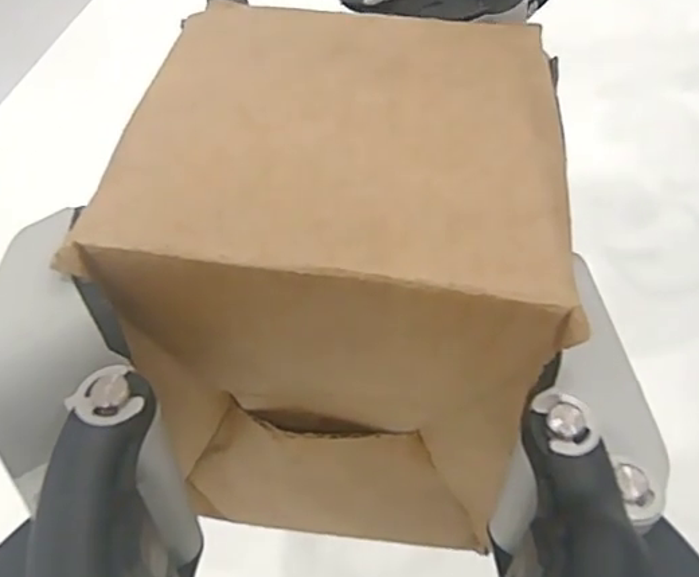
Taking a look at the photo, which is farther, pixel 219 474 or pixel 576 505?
pixel 219 474

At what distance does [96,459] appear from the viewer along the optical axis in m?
0.082

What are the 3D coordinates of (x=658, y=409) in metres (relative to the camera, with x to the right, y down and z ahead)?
(0.152, 0.060, 0.318)

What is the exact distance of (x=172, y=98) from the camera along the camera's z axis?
0.381 feet

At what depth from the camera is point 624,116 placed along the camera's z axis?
1.479 feet

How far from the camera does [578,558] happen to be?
0.250 ft

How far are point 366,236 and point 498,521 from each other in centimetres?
4.8

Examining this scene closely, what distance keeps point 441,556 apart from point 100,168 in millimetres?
327

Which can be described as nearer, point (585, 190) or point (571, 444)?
point (571, 444)

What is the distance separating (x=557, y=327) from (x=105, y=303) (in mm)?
69

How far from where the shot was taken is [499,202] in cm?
10.2

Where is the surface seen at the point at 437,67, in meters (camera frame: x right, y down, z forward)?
(0.017, -0.042, 0.122)

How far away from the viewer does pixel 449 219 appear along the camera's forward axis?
0.100 m

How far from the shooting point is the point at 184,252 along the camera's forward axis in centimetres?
9.6

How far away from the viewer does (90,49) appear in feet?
1.698

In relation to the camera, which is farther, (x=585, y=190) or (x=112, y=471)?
(x=585, y=190)

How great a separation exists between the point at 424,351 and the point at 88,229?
0.056 meters

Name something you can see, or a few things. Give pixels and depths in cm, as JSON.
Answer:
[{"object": "carton", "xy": [339, 240], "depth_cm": 9.7}]
